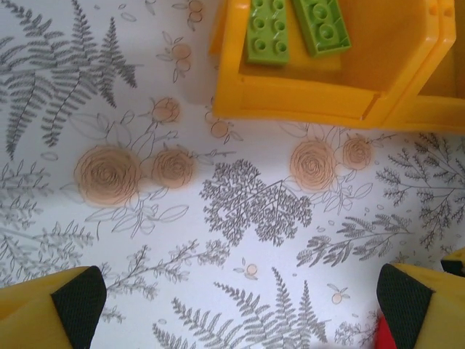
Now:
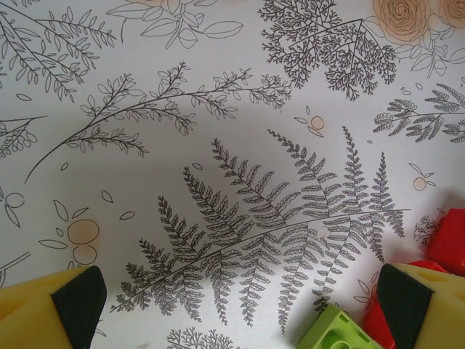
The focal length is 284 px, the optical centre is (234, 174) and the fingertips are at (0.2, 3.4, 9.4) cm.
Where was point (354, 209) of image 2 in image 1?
[286, 329]
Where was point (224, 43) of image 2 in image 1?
[175, 224]
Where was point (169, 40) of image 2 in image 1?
[133, 231]
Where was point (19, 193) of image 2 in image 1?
out of view
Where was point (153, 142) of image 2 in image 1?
[128, 310]
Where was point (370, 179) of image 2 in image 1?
[297, 303]
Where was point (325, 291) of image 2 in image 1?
out of view
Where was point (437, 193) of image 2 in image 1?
[351, 302]
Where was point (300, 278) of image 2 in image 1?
out of view
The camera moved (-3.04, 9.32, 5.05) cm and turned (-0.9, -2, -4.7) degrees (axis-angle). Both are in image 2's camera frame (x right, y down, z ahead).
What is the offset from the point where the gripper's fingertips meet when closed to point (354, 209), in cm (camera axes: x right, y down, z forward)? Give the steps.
Match in image 1: (286, 329)
Lens distortion: small
Without the rotation = (286, 329) rotated by (0.9, 2, 4.7) degrees = (283, 328)
Shift in y = 328 − 209 = 119 px
Pixels from centre = 328 − 174 = 154 px
Depth = (focal length × move down − pixels from centre × move ahead) ÷ shift = (284 × 9.32 − 154 × 5.05) ÷ 119 = (2646.88 − 777.7) ÷ 119 = 1869.18 ÷ 119 = 15.7 cm
Right of the camera = (x − centre x) × depth ÷ focal length = (354 − 234) × 15.7 ÷ 284 = 6.6 cm
Down from the camera = (y − centre y) × depth ÷ focal length = (209 − 174) × 15.7 ÷ 284 = 1.9 cm
From the fingertips = (right, down, depth) − fingertips = (6.6, 1.9, 15.7) − (0.2, 3.4, 9.4) = (6.4, -1.5, 6.3) cm
Would closing now pinch that exact spot? no
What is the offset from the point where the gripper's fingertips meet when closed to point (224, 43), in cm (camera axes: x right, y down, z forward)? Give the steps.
Match in image 1: (175, 224)
Lens distortion: small
Without the rotation = (175, 224) rotated by (0.9, 2, 4.7) degrees = (182, 215)
Shift in y = 215 − 43 = 172 px
Pixels from centre = 215 − 174 = 41 px
Depth = (focal length × move down − pixels from centre × move ahead) ÷ shift = (284 × 9.32 − 41 × 5.05) ÷ 172 = (2646.88 − 207.05) ÷ 172 = 2439.83 ÷ 172 = 14.2 cm
Right of the camera = (x − centre x) × depth ÷ focal length = (224 − 234) × 14.2 ÷ 284 = -0.5 cm
Down from the camera = (y − centre y) × depth ÷ focal length = (43 − 174) × 14.2 ÷ 284 = -6.5 cm
From the fingertips = (right, down, depth) − fingertips = (-0.5, -6.5, 14.2) − (0.2, 3.4, 9.4) = (-0.7, -9.9, 4.8) cm
Would closing now pinch that exact spot? no
